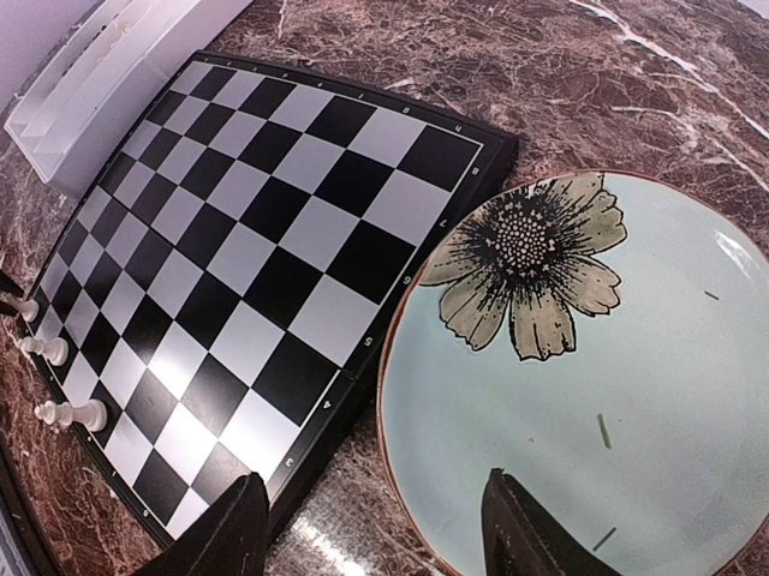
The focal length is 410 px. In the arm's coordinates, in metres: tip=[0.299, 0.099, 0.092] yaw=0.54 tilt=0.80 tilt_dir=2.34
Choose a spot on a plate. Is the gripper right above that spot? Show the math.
Plate: at (578, 342)
Going straight down, the gripper lands at: (412, 469)
Gap right in the picture ≈ 0.072 m
Gap up in the picture ≈ 0.049 m
Picture right, in the arm's axes = (cos(yaw), sin(yaw)) = (cos(0.54), sin(0.54)) = (0.858, 0.514)
Picture up, in the arm's axes = (-sin(yaw), cos(yaw)) = (-0.514, 0.858)
Move = gap right × picture right + gap up × picture up = 0.072 × (0.858, 0.514) + 0.049 × (-0.514, 0.858) = (0.037, 0.079) m
Goal = tip + move = (0.299, 0.099) + (0.037, 0.079) = (0.336, 0.178) m
Distance to move = √(0.037² + 0.079²) = 0.087 m
Lined up (within 0.02 m)? 0.087 ≥ 0.02, so no
